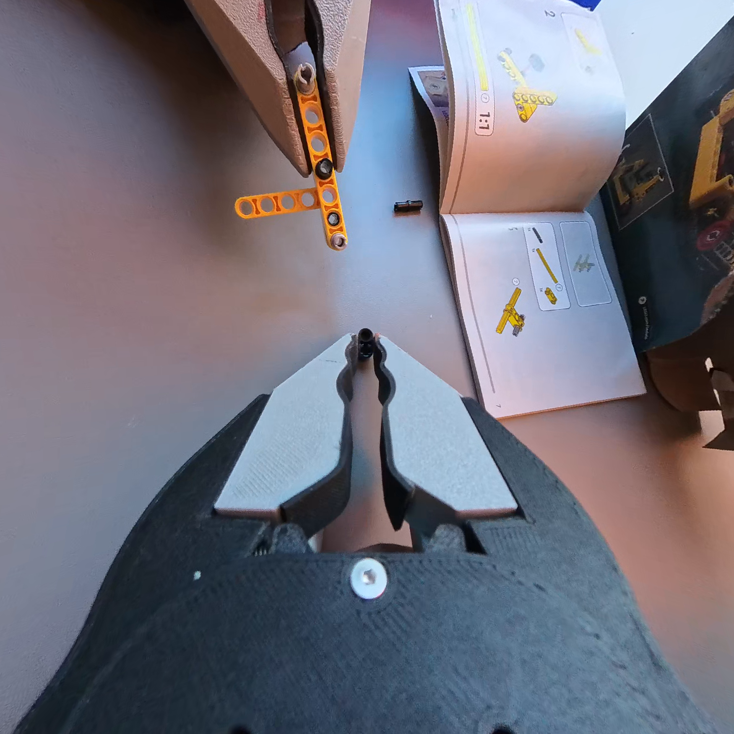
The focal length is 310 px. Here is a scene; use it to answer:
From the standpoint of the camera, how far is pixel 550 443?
0.163m

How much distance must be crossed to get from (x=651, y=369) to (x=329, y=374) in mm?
195

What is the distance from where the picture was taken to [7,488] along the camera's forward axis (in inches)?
4.77

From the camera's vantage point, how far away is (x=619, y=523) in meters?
0.159

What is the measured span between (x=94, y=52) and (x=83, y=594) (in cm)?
26.9

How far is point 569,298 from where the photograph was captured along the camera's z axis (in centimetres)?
18.2

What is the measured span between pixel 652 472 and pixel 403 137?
0.797 feet

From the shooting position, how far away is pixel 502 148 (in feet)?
0.534

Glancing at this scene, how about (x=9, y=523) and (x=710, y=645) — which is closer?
(x=9, y=523)

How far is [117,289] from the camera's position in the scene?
145mm

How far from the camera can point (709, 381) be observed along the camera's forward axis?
184 mm

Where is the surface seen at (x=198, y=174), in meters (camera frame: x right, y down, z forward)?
(-0.090, -0.103, 0.164)

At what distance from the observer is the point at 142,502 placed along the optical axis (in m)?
0.127

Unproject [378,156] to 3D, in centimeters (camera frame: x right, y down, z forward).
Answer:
(0.7, -12.7, 18.6)

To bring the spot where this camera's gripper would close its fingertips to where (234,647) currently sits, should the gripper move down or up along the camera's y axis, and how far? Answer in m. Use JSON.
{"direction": "down", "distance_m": 0.053}

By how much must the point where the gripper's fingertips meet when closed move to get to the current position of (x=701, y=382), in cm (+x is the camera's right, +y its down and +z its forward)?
(19.9, 2.3, 3.0)

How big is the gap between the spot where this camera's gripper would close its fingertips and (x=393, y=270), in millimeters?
46

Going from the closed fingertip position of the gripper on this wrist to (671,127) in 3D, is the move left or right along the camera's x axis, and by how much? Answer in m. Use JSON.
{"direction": "right", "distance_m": 0.164}

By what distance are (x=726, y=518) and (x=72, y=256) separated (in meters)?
0.363

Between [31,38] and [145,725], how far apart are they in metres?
0.298

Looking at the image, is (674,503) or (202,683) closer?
(202,683)

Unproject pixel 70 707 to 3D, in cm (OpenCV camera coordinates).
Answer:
(-3.9, 4.4, 4.0)

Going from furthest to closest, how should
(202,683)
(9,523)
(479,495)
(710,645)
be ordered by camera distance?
1. (710,645)
2. (9,523)
3. (479,495)
4. (202,683)

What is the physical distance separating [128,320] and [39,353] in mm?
36

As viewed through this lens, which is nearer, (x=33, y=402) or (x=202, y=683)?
(x=202, y=683)

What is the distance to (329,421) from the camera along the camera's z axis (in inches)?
3.39

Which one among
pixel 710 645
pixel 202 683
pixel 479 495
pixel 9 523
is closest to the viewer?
pixel 202 683
